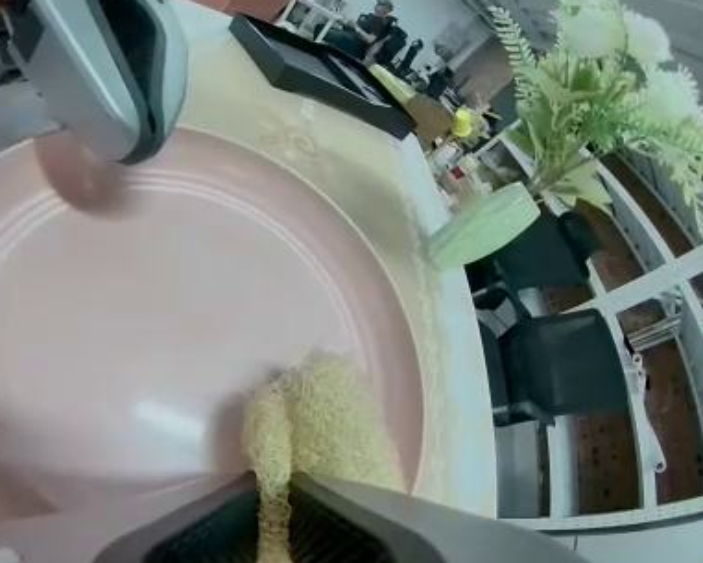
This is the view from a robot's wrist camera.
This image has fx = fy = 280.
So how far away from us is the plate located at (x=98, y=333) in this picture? Estimated at 8.3 centimetres.
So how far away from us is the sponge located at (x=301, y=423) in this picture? Estimated at 10.8 centimetres.
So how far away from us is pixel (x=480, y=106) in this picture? Estimated at 105.4 centimetres.
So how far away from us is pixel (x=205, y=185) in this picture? Estimated at 15.2 centimetres.
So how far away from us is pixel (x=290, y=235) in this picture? Estimated at 18.0 centimetres.
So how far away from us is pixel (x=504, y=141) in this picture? Estimated at 255.8 centimetres.
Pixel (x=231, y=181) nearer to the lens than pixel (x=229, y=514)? Nope.
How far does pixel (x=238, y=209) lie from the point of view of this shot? Looks like 16.4 centimetres.
